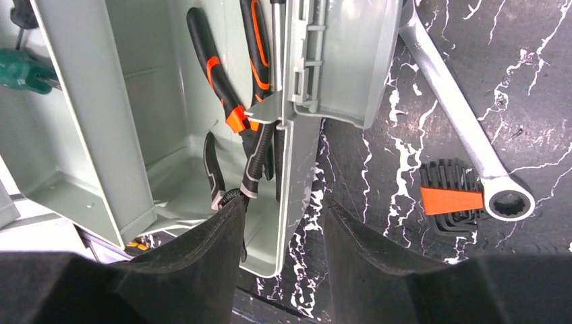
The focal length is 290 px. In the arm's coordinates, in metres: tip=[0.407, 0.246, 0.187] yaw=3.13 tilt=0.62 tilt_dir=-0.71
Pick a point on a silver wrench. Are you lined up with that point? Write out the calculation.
Silver wrench: at (509, 202)
Where the gripper would land if it went straight down: (365, 112)
Gap right in the image: about 0.135 m
Gap up in the image: about -0.061 m
Image right, in the arm's axes = (cos(yaw), sin(yaw)) = (cos(3.13), sin(3.13)) = (-1.000, 0.012)
Image up, in the arm's axes = (-sin(yaw), cos(yaw)) = (-0.012, -1.000)
Move = gap right * image right + gap up * image up = 0.135 * (-1.000, 0.012) + (-0.061) * (-0.012, -1.000) = (-0.134, 0.063) m
New position = tip + move = (0.407, 0.246) + (-0.134, 0.063) = (0.273, 0.309) m
Distance to move = sqrt((-0.134)^2 + 0.063^2) = 0.148 m
Lined up (within 0.02 m)? 0.148 >= 0.02, so no
